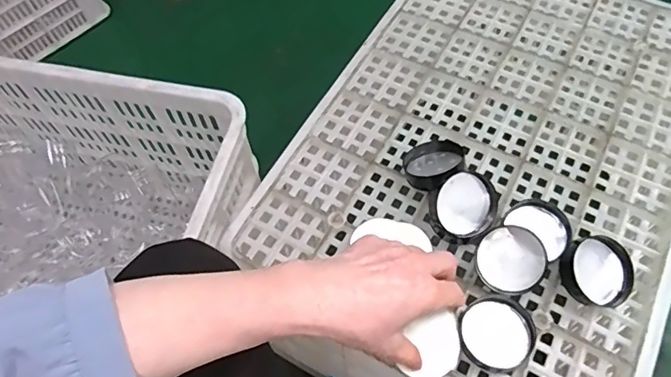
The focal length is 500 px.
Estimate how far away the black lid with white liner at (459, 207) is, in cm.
50.6
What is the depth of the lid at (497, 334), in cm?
45.8
